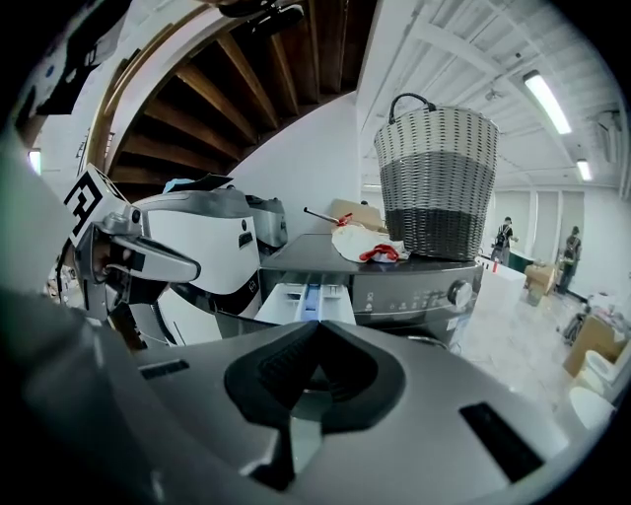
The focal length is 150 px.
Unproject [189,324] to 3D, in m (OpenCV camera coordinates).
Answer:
(-0.479, 0.279, 0.411)

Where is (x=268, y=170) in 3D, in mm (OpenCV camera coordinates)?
(-574, -908, 1525)

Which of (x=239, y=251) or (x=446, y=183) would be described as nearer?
(x=446, y=183)

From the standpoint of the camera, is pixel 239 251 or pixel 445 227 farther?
pixel 239 251

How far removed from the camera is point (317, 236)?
0.733 m

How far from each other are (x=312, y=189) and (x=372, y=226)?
2.590ft

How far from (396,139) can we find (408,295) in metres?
0.428

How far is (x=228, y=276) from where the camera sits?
0.514 metres

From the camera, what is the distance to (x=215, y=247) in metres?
0.464

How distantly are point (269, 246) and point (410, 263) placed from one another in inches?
42.14

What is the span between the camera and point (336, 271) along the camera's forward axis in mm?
298

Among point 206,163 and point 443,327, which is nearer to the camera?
point 443,327

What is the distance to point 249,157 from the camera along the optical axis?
1.461 metres

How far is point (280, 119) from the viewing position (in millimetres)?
1326

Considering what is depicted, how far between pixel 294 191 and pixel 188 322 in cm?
153.8

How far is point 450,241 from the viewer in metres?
0.326

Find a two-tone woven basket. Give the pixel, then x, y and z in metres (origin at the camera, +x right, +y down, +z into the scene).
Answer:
[437,177], at (0.308, -0.189, 0.303)

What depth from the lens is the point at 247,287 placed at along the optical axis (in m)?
0.635
